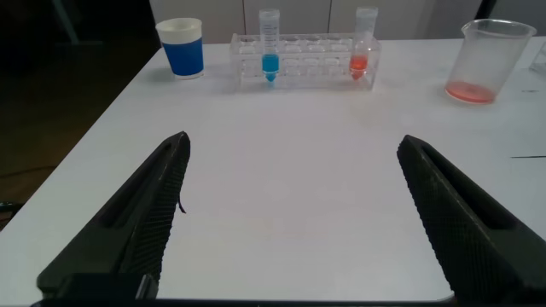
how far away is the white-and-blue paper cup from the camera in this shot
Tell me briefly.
Depth: 0.449 meters.
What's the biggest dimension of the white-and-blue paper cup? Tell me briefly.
About 0.109 meters, I think.
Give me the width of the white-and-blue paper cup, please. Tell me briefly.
The white-and-blue paper cup: about 0.065 meters.
